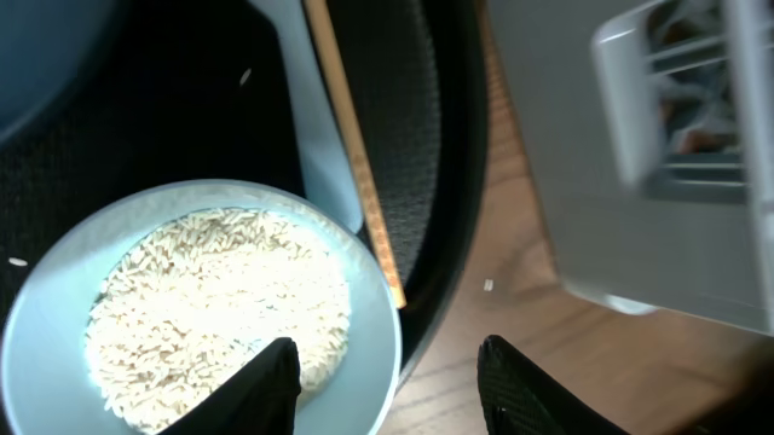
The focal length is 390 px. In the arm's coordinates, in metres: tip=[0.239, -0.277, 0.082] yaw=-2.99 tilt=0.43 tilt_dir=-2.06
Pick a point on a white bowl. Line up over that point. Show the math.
White bowl: pixel (52, 399)
Where the gripper would land: (338, 274)
Offset right in the image ≈ -0.097 m
Offset up in the image ≈ -0.030 m
Image right, in the arm's axes = (cos(yaw), sin(yaw)) = (cos(-2.99), sin(-2.99)) = (-0.989, -0.151)
Image up, in the arm's axes = (-sin(yaw), cos(yaw)) = (0.151, -0.989)
Move = offset right · image right + offset up · image up = -0.097 · (-0.989, -0.151) + (-0.030) · (0.151, -0.989) = (0.091, 0.044) m
Goal = tip + move = (0.239, -0.277) + (0.091, 0.044) = (0.330, -0.233) m
Distance to move = √(0.091² + 0.044²) = 0.101 m
Lined up already (within 0.02 m)? 0.101 ≥ 0.02, so no
